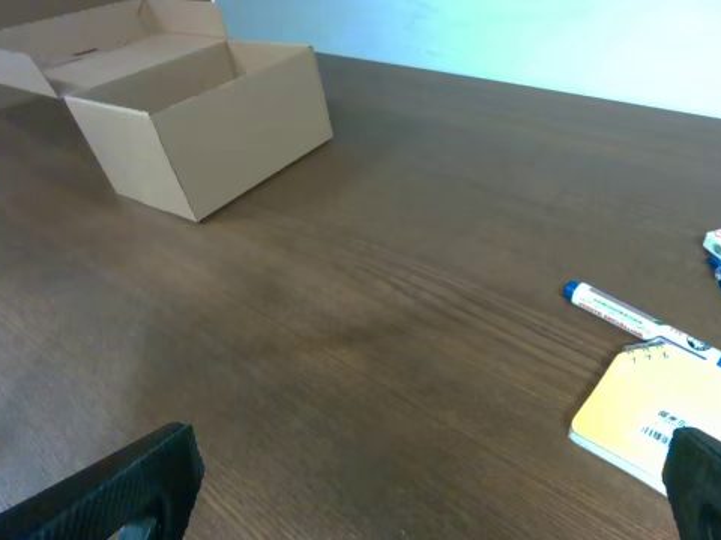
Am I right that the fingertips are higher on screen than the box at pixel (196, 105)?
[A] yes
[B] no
B
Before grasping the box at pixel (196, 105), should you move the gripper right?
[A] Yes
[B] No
B
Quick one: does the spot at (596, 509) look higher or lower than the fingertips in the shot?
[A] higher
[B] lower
B
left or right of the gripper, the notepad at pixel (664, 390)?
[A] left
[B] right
B
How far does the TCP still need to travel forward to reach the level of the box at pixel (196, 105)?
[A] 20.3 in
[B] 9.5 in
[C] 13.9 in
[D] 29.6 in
C
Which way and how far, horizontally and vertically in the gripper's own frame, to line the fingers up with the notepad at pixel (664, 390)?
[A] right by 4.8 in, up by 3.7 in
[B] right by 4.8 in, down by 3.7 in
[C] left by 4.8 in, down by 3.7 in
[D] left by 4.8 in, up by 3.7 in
B
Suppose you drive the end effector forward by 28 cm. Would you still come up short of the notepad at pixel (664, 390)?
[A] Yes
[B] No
B
